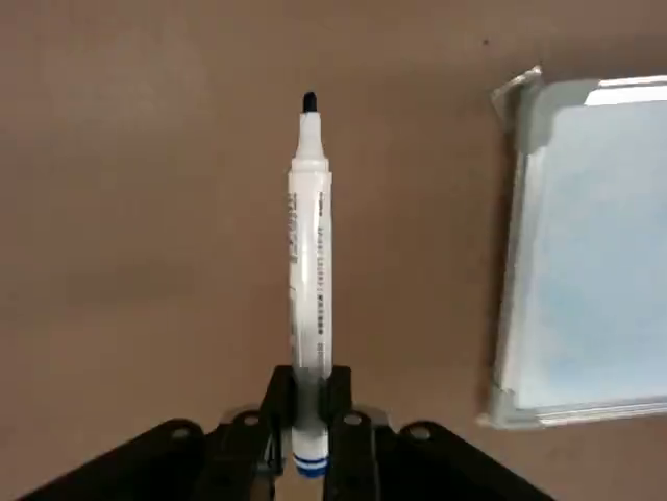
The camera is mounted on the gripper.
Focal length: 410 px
**From this vantage point, how far off is the spot at (495, 347)? Tell me briefly.**
Roughly 13.9 inches from the viewpoint.

**depth of the spot at (41, 220)
Tell me briefly.**
Maybe 11.4 inches.

**Which is nearest the camera out of the spot at (406, 17) and the spot at (578, 280)? Tell me briefly.**
The spot at (406, 17) is closer to the camera.

**Between the spot at (430, 164) and the spot at (461, 421), which is further from where the shot was taken? Tell me briefly.**
The farther one is the spot at (461, 421).

**Now find how far the spot at (508, 423) is from the spot at (406, 17). Tell me briefly.**
About 13.6 inches apart.

**What is the depth value of the spot at (508, 423)? Tell me briefly.**
The depth is 14.5 inches.

**What's the as-the-crow-flies distance from the spot at (461, 421) to the spot at (430, 164)? Tell me briefly.**
My estimate is 9.6 inches.

